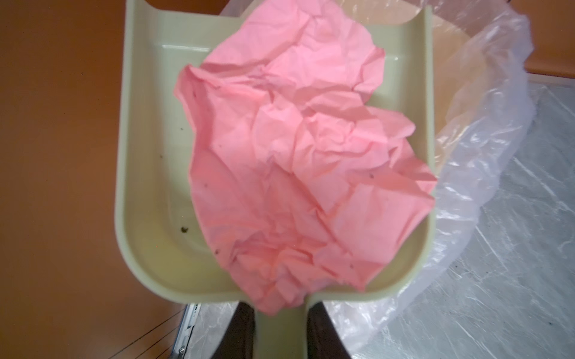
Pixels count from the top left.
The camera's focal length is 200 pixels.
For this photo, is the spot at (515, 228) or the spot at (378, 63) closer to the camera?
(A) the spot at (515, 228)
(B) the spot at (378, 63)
B

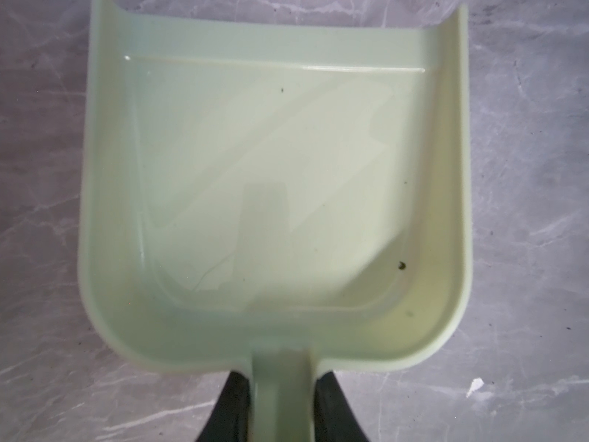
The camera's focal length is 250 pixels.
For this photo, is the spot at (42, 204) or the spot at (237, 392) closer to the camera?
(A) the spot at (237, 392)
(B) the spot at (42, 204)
A

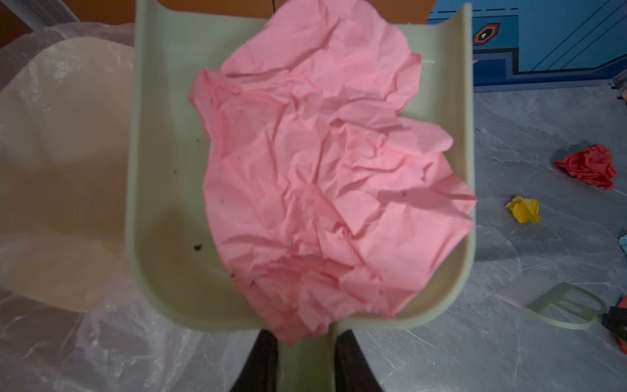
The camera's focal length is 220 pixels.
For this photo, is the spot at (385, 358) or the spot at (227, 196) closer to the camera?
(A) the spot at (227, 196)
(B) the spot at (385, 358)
A

